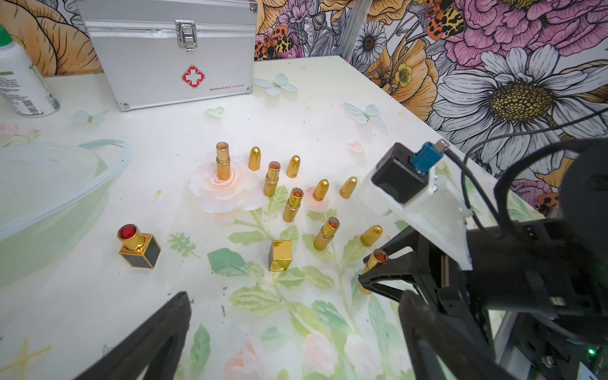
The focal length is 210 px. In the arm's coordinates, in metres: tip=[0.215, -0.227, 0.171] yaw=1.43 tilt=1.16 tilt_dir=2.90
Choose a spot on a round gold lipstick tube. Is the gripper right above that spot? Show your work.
Round gold lipstick tube: pixel (292, 205)
Where the gripper would land: (262, 341)
Offset right in the image ≈ 0.023 m
Offset up in the image ≈ 0.141 m
Image right, in the arm's axes = (cos(yaw), sin(yaw)) = (cos(1.43), sin(1.43)) = (0.140, 0.990)
Image up, in the arm's axes = (-sin(yaw), cos(yaw)) = (-0.990, 0.140)
Move = offset right * image right + offset up * image up = 0.023 * (0.140, 0.990) + 0.141 * (-0.990, 0.140) = (-0.136, 0.043) m
Goal = tip + move = (0.215, -0.227) + (-0.136, 0.043) = (0.079, -0.184) m
Distance to move = sqrt((-0.136)^2 + 0.043^2) = 0.143 m
Lined up (within 0.02 m)? 0.143 >= 0.02, so no
